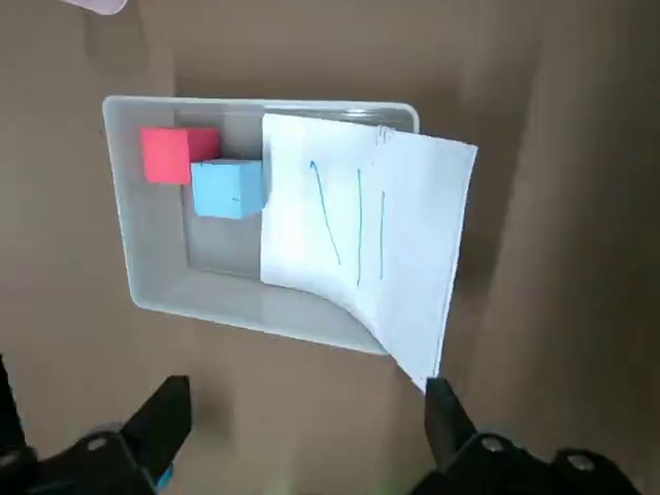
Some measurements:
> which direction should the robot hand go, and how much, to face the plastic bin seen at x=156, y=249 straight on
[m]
0.218 left and 0.012 up
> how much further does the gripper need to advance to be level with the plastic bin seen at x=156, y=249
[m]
0.346
